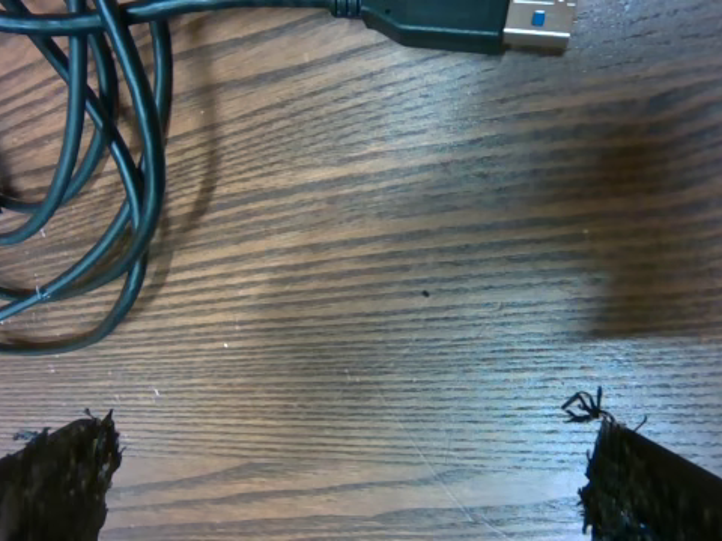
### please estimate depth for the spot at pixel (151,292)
16.2cm

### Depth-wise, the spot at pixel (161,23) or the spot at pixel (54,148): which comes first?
the spot at pixel (161,23)

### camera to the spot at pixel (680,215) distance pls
10.1cm

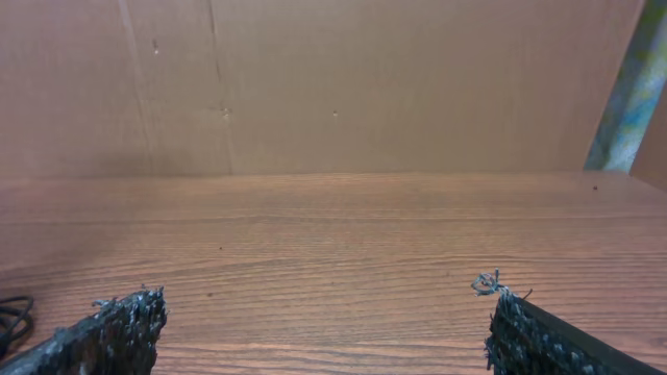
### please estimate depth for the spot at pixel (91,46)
54.5cm

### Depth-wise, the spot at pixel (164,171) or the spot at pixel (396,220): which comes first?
the spot at pixel (396,220)

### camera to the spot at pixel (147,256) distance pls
41.4cm

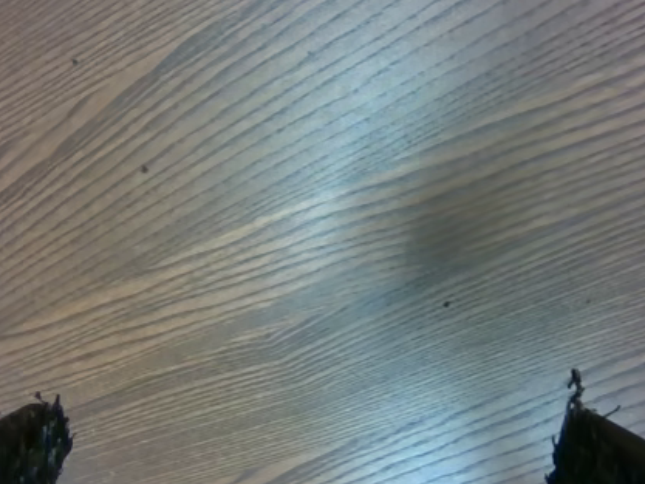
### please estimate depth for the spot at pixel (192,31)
30.7cm

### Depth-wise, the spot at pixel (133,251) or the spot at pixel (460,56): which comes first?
the spot at pixel (460,56)

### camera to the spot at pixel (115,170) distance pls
33.3cm

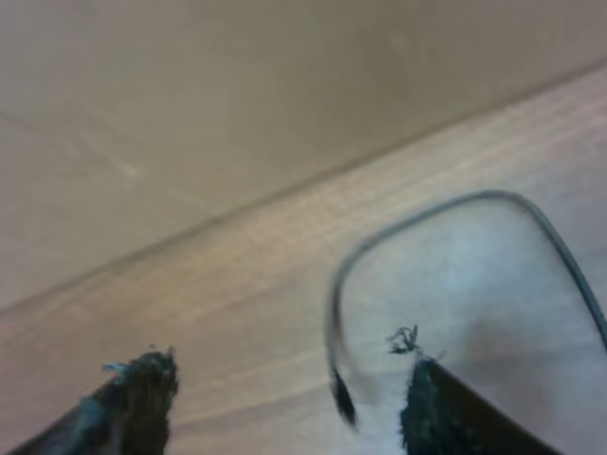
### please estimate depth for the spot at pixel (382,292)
30.0cm

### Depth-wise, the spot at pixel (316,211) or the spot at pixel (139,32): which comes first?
the spot at pixel (139,32)

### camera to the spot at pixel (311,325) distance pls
31.6cm

